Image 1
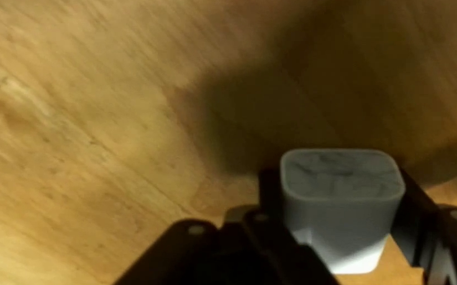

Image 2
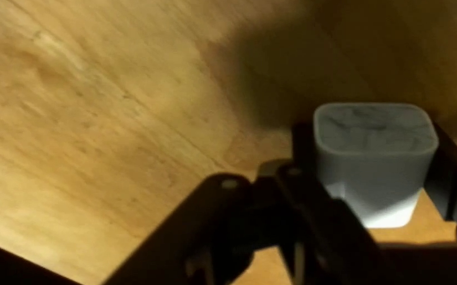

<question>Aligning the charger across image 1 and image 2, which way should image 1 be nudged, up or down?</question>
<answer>up</answer>
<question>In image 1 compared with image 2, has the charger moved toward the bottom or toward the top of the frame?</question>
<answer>toward the bottom</answer>
